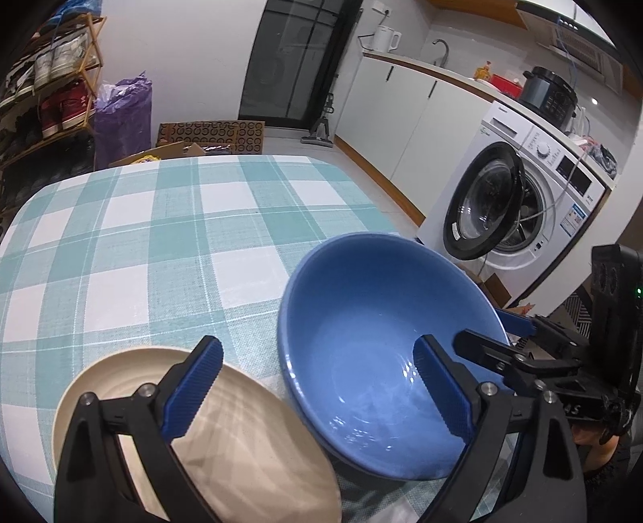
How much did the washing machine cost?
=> Can't tell from a photo.
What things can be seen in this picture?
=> A blue bowl, a cream plate, a checked tablecloth, black gripper jaws with blue pads, a washing machine, white cabinets, a shoe rack, a purple bag and a dark door are in view.
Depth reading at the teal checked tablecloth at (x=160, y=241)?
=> Roughly 24.3cm from the viewpoint.
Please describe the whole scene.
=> A table with a teal and white checked cloth stands in a room with a kitchen counter, and dishes sit on it close to black gripper jaws with blue pads. Behind it, a front-loading washing machine with its door open stands beside white cabinets. On the left are a rack of shoes and a purple bag, with a dark door at the back.
